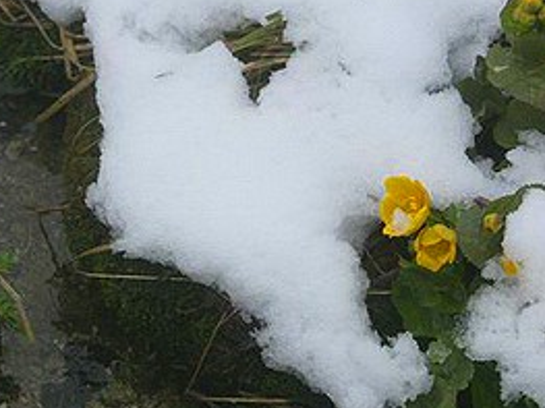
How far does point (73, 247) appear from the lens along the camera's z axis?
309 centimetres

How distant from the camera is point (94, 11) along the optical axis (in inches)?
124

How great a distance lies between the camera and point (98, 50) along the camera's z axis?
310 centimetres

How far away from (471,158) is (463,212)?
0.97ft

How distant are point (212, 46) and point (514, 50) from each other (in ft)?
2.30

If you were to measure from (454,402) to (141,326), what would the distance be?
30.0 inches

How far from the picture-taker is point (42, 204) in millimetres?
3261

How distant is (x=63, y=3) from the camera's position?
3.23 metres

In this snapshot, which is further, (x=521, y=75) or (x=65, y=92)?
(x=65, y=92)

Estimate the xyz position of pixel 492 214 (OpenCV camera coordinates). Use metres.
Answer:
(0.43, 0.02, 2.57)

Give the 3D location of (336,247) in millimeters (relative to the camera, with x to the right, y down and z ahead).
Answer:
(135, 92, 2736)

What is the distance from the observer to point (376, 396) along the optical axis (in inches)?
105

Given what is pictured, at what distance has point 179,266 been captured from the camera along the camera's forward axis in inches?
110

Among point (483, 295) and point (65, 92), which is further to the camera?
point (65, 92)

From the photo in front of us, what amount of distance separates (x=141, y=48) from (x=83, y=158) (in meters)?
0.30

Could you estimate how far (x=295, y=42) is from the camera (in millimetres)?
2994

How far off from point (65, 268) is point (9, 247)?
16 centimetres

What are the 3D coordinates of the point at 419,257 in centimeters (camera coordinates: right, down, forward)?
(29, 11, 259)

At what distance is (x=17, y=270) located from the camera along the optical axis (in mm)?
3130

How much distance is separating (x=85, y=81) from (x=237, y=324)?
77cm
